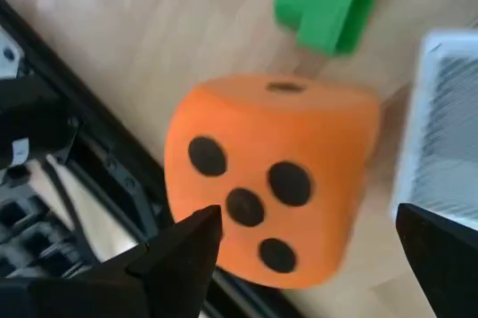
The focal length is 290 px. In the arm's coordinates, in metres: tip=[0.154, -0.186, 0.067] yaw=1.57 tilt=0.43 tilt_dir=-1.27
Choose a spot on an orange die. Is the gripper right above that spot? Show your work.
Orange die: pixel (270, 169)
Where the gripper would land: (311, 207)
Gap right in the image ≈ -0.017 m
Gap up in the image ≈ 0.014 m
Image right, in the arm's axes = (cos(yaw), sin(yaw)) = (cos(1.57), sin(1.57)) = (0.001, 1.000)
Image up, in the arm's axes = (-sin(yaw), cos(yaw)) = (-1.000, 0.001)
Move = gap right × image right + gap up × image up = -0.017 × (0.001, 1.000) + 0.014 × (-1.000, 0.001) = (-0.014, -0.017) m
Goal = tip + move = (0.154, -0.186) + (-0.014, -0.017) = (0.140, -0.203) m
Length of the move = √((-0.014)² + (-0.017)²) = 0.022 m
Lined up (within 0.02 m)? 0.022 ≥ 0.02, so no
